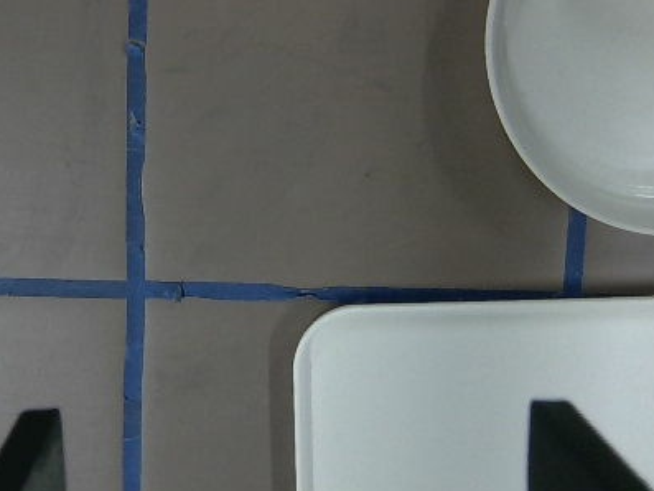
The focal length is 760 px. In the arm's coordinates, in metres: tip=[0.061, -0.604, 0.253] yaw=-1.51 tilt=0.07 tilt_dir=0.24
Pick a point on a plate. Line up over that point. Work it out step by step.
Plate: at (623, 53)
Where the gripper would land: (264, 238)
Gap right in the image ≈ 0.192 m
Gap up in the image ≈ 0.097 m
Image right, in the arm's axes = (cos(yaw), sin(yaw)) = (cos(-1.51), sin(-1.51)) = (0.061, -0.998)
Image up, in the arm's axes = (-sin(yaw), cos(yaw)) = (0.998, 0.061)
Move = gap right * image right + gap up * image up = 0.192 * (0.061, -0.998) + 0.097 * (0.998, 0.061) = (0.109, -0.186) m
Target = tip + move = (0.061, -0.604) + (0.109, -0.186) = (0.170, -0.790) m
Distance to move = sqrt(0.109^2 + (-0.186)^2) = 0.216 m
Already lined up (within 0.02 m)? 0.216 >= 0.02, so no
